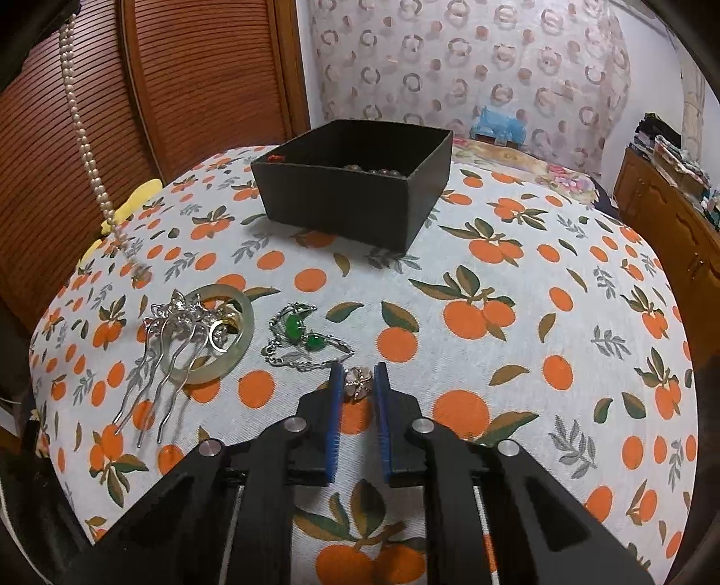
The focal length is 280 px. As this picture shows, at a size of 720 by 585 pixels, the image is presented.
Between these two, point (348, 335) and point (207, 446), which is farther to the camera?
point (348, 335)

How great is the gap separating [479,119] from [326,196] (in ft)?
6.532

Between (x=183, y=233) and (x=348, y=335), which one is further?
(x=183, y=233)

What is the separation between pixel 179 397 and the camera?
128 mm

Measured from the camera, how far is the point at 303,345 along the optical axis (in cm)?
14.7

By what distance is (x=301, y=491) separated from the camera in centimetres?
9.9

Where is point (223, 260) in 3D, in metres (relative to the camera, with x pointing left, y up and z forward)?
(0.107, 0.035, 0.200)

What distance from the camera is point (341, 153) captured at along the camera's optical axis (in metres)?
0.271

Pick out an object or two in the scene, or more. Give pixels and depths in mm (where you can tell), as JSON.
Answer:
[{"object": "silver hair comb", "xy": [176, 342], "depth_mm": 152}, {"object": "green-stone chain", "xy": [302, 338]}, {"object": "black open box", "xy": [356, 189], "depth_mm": 162}, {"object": "rose-gold flower ring", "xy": [358, 381]}, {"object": "strand", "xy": [86, 140]}, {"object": "jade bangle", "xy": [225, 356]}]

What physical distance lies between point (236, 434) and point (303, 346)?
59 millimetres

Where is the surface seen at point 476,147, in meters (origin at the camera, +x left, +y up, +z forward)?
(-0.545, 0.726, 1.054)

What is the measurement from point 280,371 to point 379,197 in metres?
0.115

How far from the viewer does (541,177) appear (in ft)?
2.958

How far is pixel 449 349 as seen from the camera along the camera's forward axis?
13.8 centimetres

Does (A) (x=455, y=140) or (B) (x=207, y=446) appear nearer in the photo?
(B) (x=207, y=446)

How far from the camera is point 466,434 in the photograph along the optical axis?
109mm

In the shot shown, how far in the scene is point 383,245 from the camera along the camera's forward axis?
7.43 inches

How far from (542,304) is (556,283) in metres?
0.029
